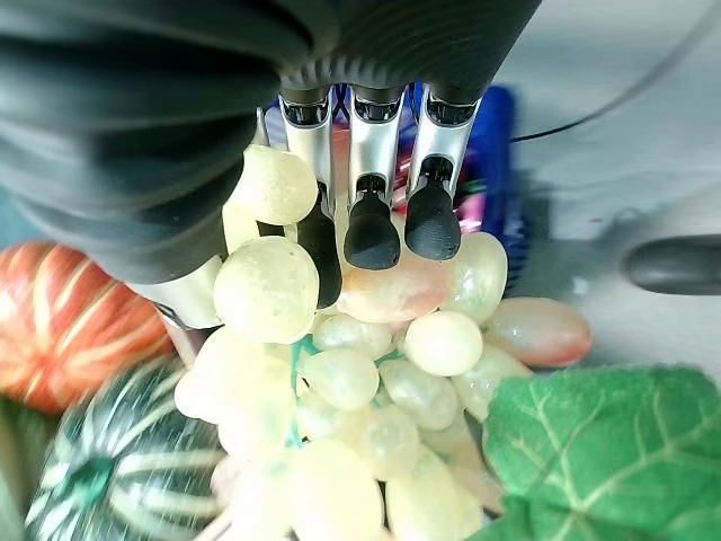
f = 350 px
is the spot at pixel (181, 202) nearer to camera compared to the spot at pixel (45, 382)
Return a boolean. True
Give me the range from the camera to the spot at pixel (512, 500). Roughly 9.5cm.
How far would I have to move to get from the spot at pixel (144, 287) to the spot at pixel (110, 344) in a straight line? Just about 41.9cm.
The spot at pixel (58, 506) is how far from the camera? Maybe 33.9cm.
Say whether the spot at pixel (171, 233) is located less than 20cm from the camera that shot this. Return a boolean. True
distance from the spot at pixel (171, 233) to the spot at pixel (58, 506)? 42.5cm
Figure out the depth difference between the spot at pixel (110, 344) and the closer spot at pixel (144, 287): Around 34.5cm deeper.
